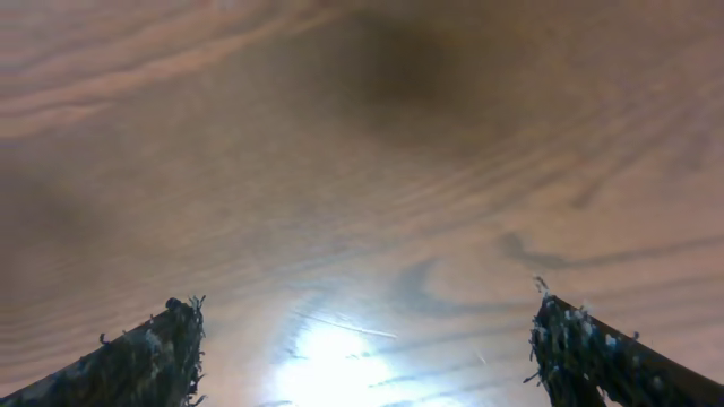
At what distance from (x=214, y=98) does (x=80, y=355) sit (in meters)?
0.216

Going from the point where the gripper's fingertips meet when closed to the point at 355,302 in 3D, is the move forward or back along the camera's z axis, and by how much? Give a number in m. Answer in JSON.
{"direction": "forward", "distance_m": 0.160}

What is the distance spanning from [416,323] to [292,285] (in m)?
0.090

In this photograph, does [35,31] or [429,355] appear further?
[35,31]

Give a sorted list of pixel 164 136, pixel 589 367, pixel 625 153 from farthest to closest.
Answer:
pixel 164 136 → pixel 625 153 → pixel 589 367

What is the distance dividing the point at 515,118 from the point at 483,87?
0.097ft

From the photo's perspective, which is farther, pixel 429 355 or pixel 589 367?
pixel 429 355

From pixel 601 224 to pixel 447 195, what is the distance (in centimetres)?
10.2

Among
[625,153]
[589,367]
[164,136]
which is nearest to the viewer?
[589,367]

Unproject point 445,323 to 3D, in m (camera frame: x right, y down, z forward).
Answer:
(0.059, 0.083, 0.249)

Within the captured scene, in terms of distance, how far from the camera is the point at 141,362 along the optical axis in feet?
0.229

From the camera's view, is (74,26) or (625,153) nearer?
(625,153)

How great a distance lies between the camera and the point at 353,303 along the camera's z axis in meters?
0.254

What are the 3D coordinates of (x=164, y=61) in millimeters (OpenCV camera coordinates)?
(-143, -103, 269)

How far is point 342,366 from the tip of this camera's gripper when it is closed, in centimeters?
17.9

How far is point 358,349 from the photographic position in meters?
0.254

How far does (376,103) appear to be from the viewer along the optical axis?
0.255 m

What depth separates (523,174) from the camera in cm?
24.6

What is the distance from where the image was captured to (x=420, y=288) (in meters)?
0.251

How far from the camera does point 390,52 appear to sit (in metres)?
0.254

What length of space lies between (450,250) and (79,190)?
10.88 inches

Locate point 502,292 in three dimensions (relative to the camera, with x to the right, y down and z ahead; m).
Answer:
(0.097, 0.061, 0.246)

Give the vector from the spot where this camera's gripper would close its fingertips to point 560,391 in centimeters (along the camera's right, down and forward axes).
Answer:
(4.6, 0.8, -1.3)

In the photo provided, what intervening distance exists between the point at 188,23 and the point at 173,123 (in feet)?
0.246

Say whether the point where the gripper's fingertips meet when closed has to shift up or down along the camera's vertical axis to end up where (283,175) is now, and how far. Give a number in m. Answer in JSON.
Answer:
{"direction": "up", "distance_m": 0.053}

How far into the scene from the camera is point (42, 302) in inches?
10.82

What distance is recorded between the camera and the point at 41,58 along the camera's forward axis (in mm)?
277
